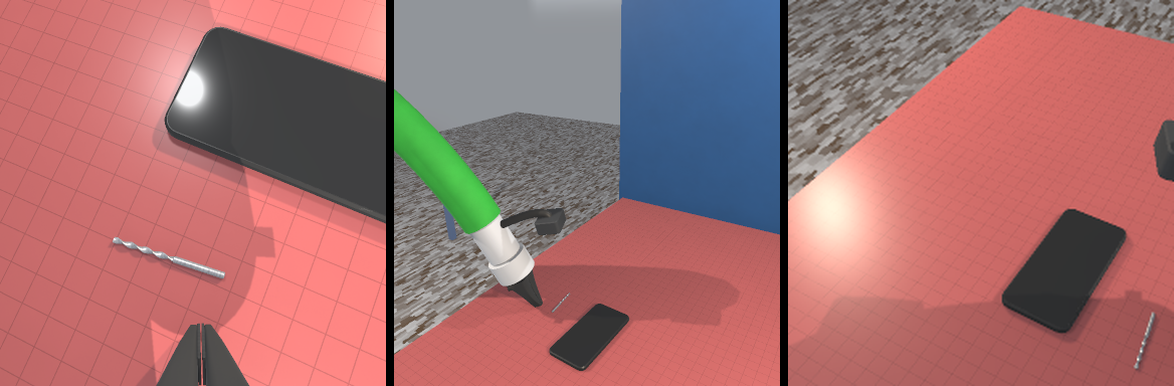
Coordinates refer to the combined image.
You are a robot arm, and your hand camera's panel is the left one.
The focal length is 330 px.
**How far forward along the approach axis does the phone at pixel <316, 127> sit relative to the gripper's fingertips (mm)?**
Roughly 36mm ahead of the tips.

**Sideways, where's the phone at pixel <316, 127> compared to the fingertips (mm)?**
It's 61mm to the right.

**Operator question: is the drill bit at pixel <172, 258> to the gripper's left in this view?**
yes

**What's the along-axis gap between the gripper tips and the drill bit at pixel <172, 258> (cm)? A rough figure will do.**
2cm forward.

